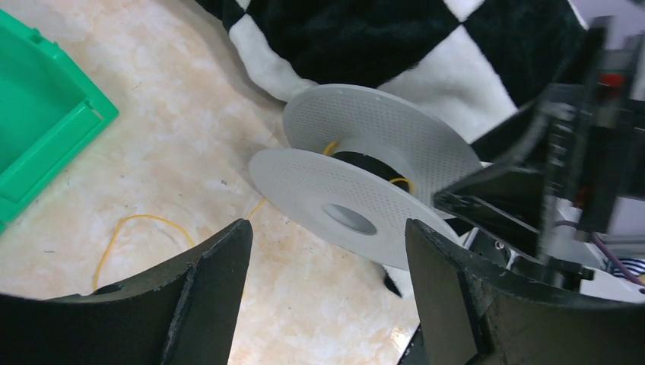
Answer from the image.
Prompt: hand lined up w/ the spool at pixel 335,193 to within 4cm?
Options: Yes | No
Response: No

Prompt: What's the approach-axis offset to the spool at pixel 335,193 from the fingertips?
Options: 7.0cm | 3.2cm
Response: 7.0cm

